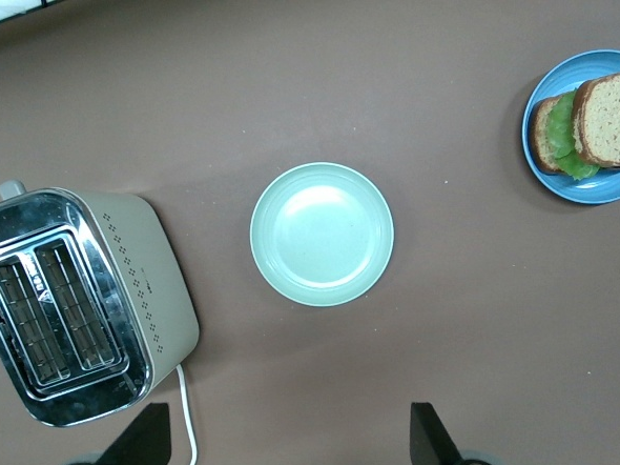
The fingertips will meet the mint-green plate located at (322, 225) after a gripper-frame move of 1.6 cm to the right, 7.0 cm up and 42.2 cm forward.
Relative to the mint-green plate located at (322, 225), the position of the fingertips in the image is lower.
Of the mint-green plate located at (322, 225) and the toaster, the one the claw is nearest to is the toaster.
